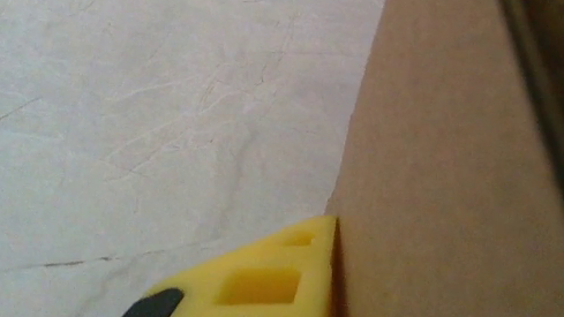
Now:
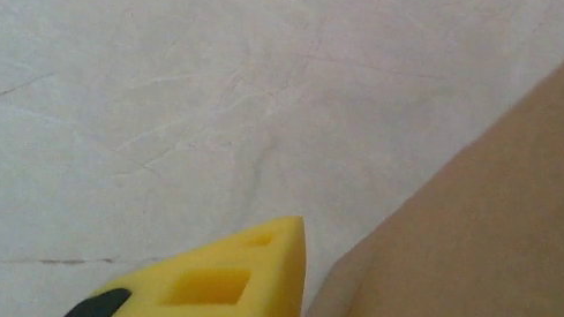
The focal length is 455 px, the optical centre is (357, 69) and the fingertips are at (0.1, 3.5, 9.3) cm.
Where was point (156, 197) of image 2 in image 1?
[145, 197]
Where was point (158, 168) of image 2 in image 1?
[146, 171]
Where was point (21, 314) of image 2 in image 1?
[29, 314]
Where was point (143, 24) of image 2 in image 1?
[122, 42]
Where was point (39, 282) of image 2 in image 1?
[44, 284]
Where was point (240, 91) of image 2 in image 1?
[218, 92]
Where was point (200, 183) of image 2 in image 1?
[186, 180]
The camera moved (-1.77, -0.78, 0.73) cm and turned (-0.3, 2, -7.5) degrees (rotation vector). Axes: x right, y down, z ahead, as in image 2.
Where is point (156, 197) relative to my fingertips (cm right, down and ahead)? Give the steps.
In image 1: (145, 197)
Lens distortion: small
Corrected for the turn = (145, 197) rotated by (0.3, -2, 7.5) degrees = (111, 166)
Disparity in x = 111 - 156 = -45 px
Pixels from centre = 111 - 357 = -246 px
Depth = (focal length × move right - pixels from centre × move ahead) / disparity = (455 × (-1.77) - (-246) × 0.73) / (-45) = (-805.35 - (-179.58)) / (-45) = -625.77 / (-45) = 13.9 cm
Right of the camera = (x - centre x) × depth / focal length = (156 - 357) × 13.9 / 455 = -6.1 cm
Down from the camera = (y - centre y) × depth / focal length = (197 - 69) × 13.9 / 455 = 3.9 cm
Offset = (right, down, depth) - fingertips = (-6.1, 3.9, 13.9) - (0.1, 3.5, 9.3) = (-6.2, 0.4, 4.6) cm
Between the fingers? no
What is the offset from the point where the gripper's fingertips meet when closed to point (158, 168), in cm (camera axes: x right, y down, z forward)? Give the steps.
In image 1: (146, 171)
Lens distortion: small
Corrected for the turn = (146, 171) rotated by (0.3, -2, 7.5) degrees = (115, 140)
Disparity in x = 115 - 158 = -43 px
Pixels from centre = 115 - 357 = -242 px
Depth = (focal length × move right - pixels from centre × move ahead) / disparity = (455 × (-1.77) - (-242) × 0.73) / (-43) = (-805.35 - (-176.66)) / (-43) = -628.69 / (-43) = 14.6 cm
Right of the camera = (x - centre x) × depth / focal length = (158 - 357) × 14.6 / 455 = -6.4 cm
Down from the camera = (y - centre y) × depth / focal length = (168 - 69) × 14.6 / 455 = 3.2 cm
Offset = (right, down, depth) - fingertips = (-6.4, 3.2, 14.6) - (0.1, 3.5, 9.3) = (-6.5, -0.3, 5.3) cm
Between the fingers? no
